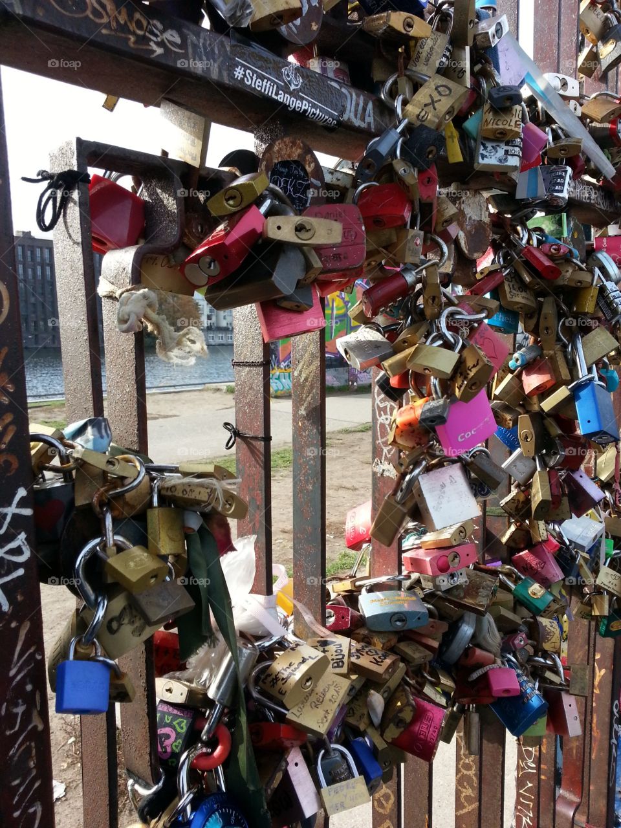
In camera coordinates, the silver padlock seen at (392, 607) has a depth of 729 millimeters.
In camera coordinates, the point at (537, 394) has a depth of 873 millimeters.
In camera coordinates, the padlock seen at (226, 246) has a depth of 517 millimeters.
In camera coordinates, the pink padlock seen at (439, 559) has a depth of 717 millimeters.
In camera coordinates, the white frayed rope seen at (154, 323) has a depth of 539 millimeters.
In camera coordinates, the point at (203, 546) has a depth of 545 millimeters.
